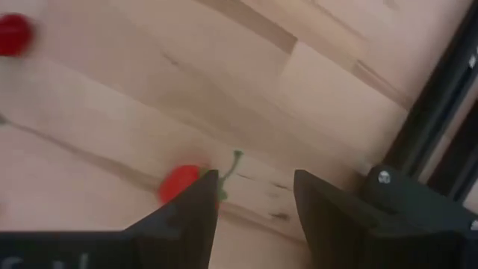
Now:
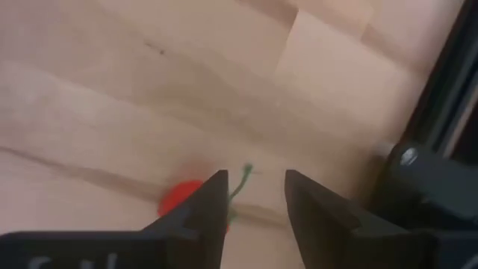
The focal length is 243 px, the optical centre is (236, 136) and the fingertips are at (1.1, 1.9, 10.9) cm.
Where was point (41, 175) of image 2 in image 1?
[61, 158]
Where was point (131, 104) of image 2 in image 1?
[143, 105]
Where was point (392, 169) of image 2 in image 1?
[370, 186]
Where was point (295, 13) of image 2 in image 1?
[293, 42]
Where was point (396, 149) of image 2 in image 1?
[375, 170]
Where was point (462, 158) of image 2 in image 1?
[434, 185]
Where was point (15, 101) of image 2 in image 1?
[49, 94]
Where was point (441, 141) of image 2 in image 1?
[415, 170]
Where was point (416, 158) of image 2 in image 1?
[392, 179]
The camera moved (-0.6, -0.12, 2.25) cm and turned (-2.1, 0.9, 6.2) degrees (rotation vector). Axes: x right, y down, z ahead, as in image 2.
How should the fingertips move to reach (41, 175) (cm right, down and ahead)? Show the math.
In image 1: (61, 158)
Lens distortion: small
Corrected for the turn = (61, 158) rotated by (2.1, -0.9, -6.2) degrees = (59, 168)
Shift in x = 59 - 41 = 18 px
Pixels from centre = 59 - 236 = -177 px
Depth = (focal length * move right - pixels from centre * move ahead) / shift = (243 * (-0.6) - (-177) * 2.25) / 18 = (-145.8 - (-398.25)) / 18 = 252.45 / 18 = 14.0 cm
Right of the camera ≈ -11.4 cm
Down from the camera ≈ 2.3 cm
From the fingertips = (right, down, depth) - fingertips = (-11.4, 2.3, 14.0) - (1.1, 1.9, 10.9) = (-12.5, 0.4, 3.1) cm
Would the fingertips close on that exact spot? no
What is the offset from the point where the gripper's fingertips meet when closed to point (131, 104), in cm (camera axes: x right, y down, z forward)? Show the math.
In image 1: (143, 105)
Lens distortion: small
Corrected for the turn = (143, 105) rotated by (2.1, -0.9, -6.2) degrees = (135, 106)
Shift in x = 135 - 131 = 4 px, too small to triangulate
Depth by eye ≈ 14.6 cm
Right of the camera = (x - centre x) * depth / focal length = (131 - 236) * 14.6 / 243 = -6.3 cm
Down from the camera = (y - centre y) * depth / focal length = (104 - 136) * 14.6 / 243 = -1.9 cm
From the fingertips = (right, down, depth) - fingertips = (-6.3, -1.9, 14.6) - (1.1, 1.9, 10.9) = (-7.4, -3.8, 3.7) cm
Would the fingertips close on that exact spot? no
